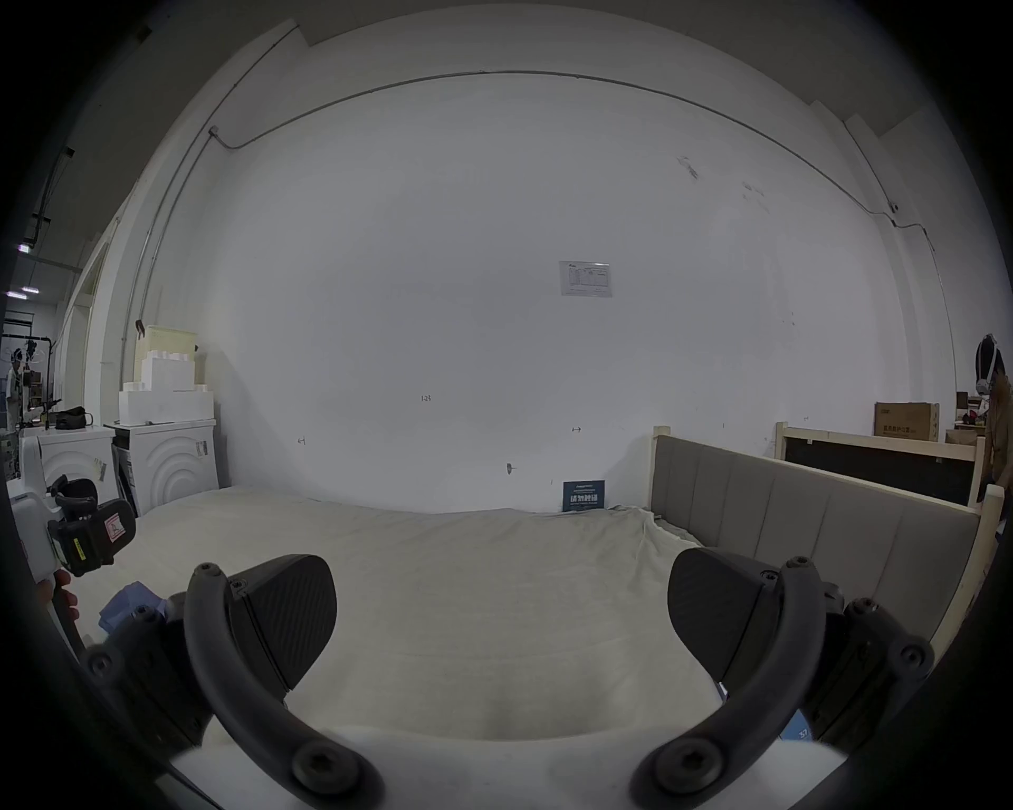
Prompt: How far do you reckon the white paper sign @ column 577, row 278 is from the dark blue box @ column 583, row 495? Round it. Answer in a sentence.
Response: distance from the white paper sign @ column 577, row 278 to the dark blue box @ column 583, row 495 is roughly 92 cm

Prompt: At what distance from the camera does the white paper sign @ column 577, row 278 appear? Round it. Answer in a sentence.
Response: The depth at the white paper sign @ column 577, row 278 is 118 cm.

